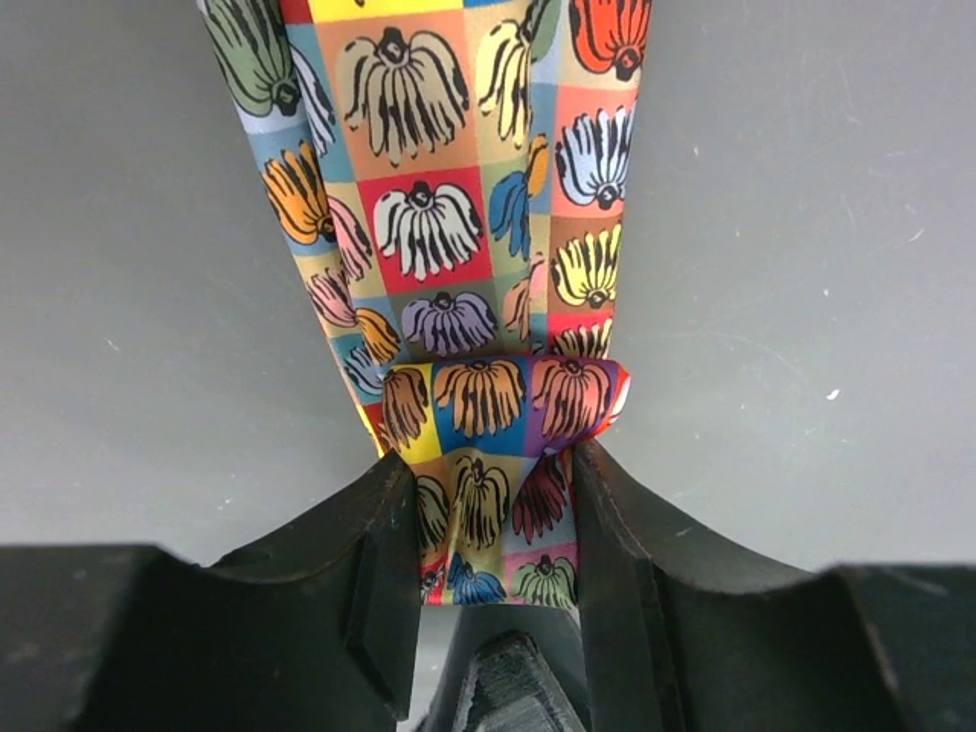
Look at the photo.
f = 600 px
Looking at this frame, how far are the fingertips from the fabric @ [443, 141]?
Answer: ~8.2 cm
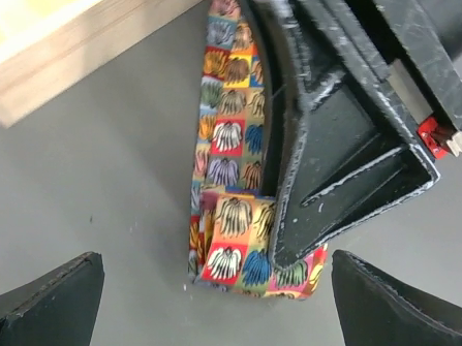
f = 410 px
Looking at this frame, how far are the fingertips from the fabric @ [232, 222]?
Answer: ~4.3 cm
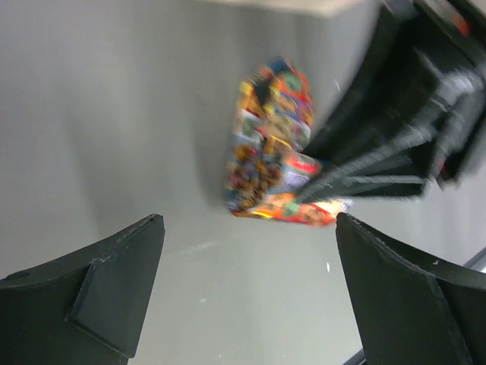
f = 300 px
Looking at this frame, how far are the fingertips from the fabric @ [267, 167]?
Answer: ~6.4 cm
